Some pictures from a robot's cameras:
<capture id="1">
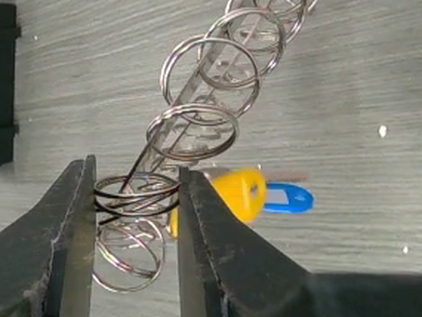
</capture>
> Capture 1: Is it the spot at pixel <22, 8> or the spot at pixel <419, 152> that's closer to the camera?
The spot at pixel <419, 152>.
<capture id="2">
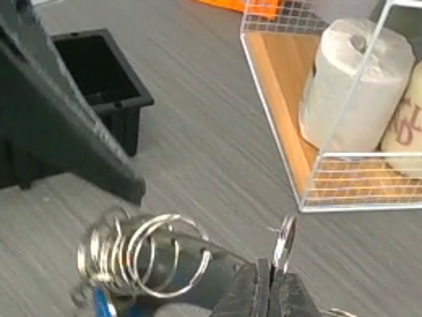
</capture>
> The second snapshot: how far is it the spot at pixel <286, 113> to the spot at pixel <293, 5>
Roughly 22.1 cm.
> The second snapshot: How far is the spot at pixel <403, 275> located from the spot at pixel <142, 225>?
Roughly 47.4 cm.
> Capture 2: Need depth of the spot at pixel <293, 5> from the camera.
Roughly 87.8 cm.
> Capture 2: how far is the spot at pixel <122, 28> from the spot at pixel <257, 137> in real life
Roughly 23.3 cm.
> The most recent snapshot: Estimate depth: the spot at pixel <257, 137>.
Roughly 70.4 cm.
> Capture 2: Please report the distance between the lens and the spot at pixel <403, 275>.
Roughly 59.3 cm.
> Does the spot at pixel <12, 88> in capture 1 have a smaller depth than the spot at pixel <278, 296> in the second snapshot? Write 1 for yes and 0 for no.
0
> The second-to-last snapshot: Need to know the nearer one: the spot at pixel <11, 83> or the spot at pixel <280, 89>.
The spot at pixel <280, 89>.
